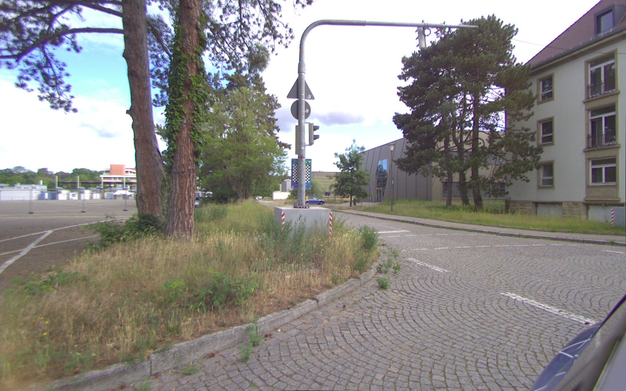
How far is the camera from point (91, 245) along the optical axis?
723 cm

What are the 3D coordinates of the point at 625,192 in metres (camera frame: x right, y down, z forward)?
(20.99, 0.04, 21.47)

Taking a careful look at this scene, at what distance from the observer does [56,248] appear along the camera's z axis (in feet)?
26.4

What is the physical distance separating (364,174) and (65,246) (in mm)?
31195

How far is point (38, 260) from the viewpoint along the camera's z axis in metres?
6.54

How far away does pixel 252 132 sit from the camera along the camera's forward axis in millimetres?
39147

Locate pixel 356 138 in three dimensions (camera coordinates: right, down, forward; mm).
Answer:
(5672, -6044, 38467)

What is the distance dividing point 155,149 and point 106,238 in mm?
2732

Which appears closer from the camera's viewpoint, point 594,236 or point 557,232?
point 594,236

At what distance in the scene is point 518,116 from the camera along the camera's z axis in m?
24.3

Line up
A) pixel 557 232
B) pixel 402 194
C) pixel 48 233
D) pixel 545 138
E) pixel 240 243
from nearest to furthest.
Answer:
pixel 240 243 → pixel 48 233 → pixel 557 232 → pixel 545 138 → pixel 402 194

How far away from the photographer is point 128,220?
9095mm

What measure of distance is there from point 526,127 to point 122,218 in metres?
29.4

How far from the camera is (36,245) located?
8.30m

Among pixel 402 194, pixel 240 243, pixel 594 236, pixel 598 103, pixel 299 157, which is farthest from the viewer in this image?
pixel 402 194

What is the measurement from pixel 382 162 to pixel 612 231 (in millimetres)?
44861

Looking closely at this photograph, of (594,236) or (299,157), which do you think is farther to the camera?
(594,236)

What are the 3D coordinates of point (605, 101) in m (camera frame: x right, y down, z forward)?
(20.72, -6.06, 22.57)

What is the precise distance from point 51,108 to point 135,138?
22.9 feet

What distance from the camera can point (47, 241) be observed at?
8.96 metres

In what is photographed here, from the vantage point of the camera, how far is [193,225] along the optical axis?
9.08m

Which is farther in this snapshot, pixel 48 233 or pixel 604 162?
pixel 604 162

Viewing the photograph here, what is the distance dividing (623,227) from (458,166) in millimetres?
11848
